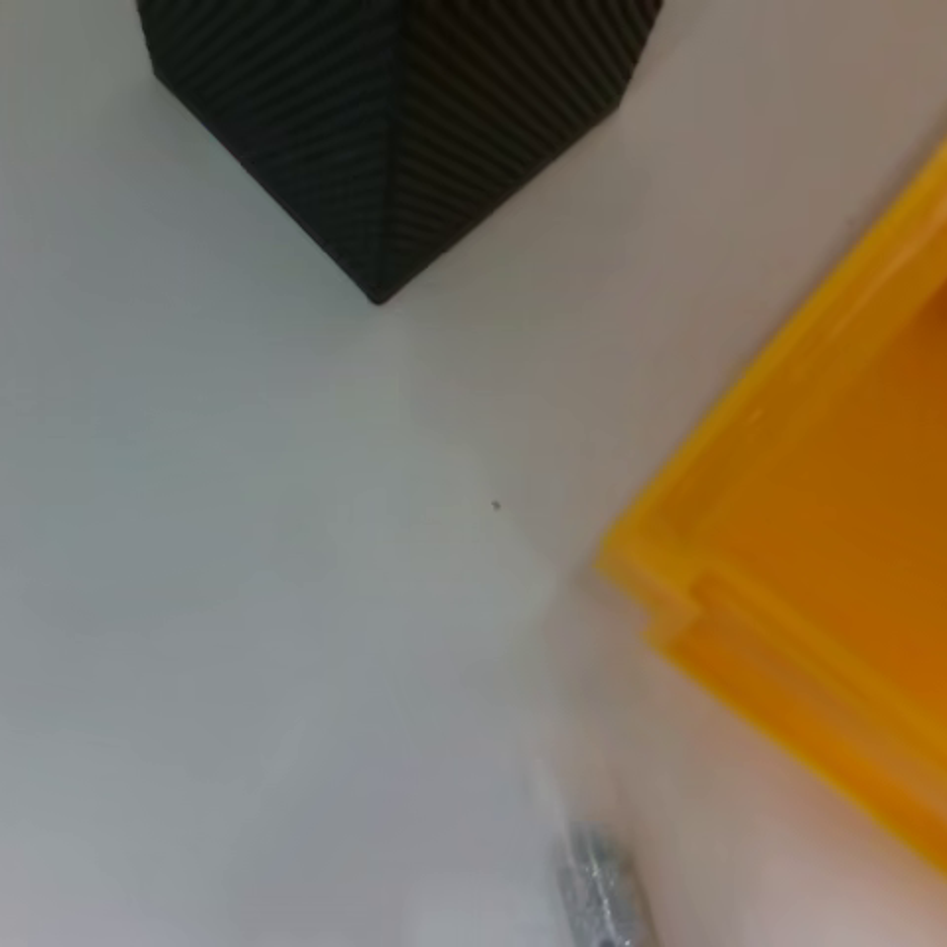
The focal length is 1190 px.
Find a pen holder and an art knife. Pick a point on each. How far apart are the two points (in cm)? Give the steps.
Pen holder: pixel (397, 99), depth ≈ 17.1 cm
Art knife: pixel (604, 898), depth ≈ 21.5 cm
Gap in the image plane ≈ 13.4 cm
Depth gap = 21.5 - 17.1 = 4.4 cm
Total distance = √(gap in the image plane² + depth gap²) = √(13.4² + 4.4²) = 14.1 cm
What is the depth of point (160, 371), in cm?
23.8
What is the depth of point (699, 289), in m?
0.247
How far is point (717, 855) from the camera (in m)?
0.218
